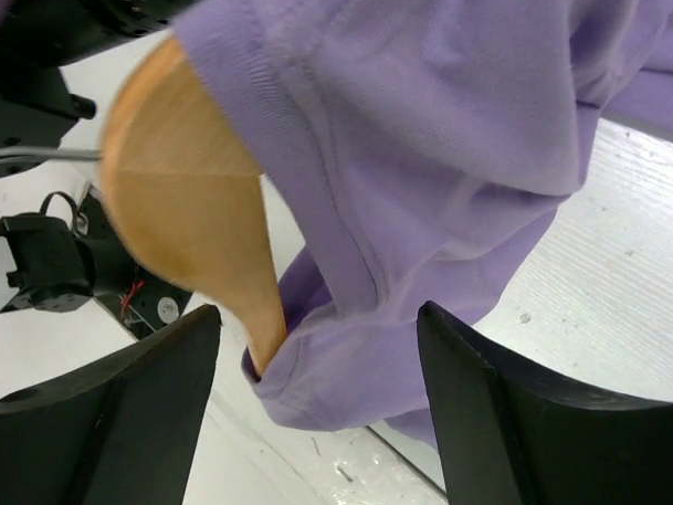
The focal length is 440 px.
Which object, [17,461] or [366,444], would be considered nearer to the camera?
[17,461]

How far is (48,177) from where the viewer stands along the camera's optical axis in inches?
21.98

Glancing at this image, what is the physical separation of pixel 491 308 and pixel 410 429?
12.4cm

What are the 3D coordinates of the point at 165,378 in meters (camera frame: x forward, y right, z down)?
(0.102, -0.040, 0.030)

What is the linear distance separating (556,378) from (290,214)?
0.347m

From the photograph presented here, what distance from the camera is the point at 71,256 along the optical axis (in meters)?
0.403

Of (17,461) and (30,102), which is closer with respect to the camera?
(17,461)

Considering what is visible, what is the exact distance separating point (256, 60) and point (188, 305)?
406mm

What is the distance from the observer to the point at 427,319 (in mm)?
136

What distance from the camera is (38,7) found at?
0.158 metres

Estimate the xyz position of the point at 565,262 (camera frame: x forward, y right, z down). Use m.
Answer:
(0.316, 0.166, 0.007)

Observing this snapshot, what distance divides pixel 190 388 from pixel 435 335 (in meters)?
0.070

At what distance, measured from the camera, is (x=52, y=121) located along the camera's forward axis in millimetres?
194

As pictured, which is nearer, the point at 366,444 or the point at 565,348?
the point at 565,348

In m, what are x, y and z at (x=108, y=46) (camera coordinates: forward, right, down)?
(0.180, -0.095, -0.086)

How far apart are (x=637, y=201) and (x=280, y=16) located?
11.51 inches

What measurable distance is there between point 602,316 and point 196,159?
0.988 feet

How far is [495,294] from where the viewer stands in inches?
12.62

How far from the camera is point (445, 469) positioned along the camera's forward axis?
0.381 ft

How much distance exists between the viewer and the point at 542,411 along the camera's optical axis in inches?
2.43

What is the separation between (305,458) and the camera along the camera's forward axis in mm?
419

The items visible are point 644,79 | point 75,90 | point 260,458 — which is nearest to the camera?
point 644,79

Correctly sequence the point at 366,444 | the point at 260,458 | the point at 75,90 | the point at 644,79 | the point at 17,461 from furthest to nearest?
the point at 75,90
the point at 260,458
the point at 366,444
the point at 644,79
the point at 17,461
